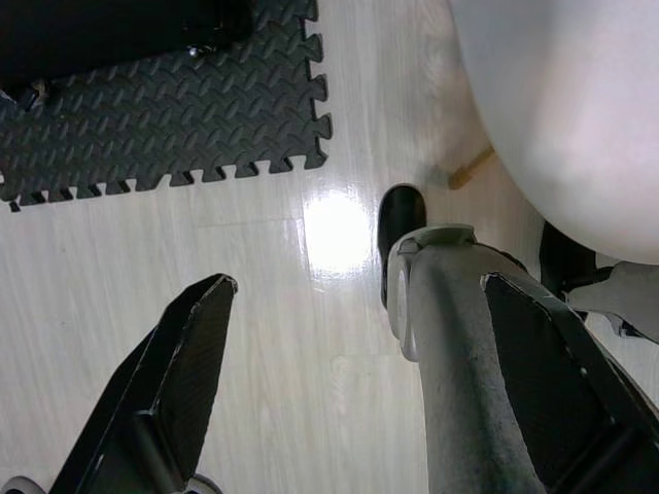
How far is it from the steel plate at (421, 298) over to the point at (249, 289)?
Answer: Steel plate not found.
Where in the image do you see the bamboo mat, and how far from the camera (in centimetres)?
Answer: No bamboo mat in view.
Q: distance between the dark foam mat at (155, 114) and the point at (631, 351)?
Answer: 78 centimeters.
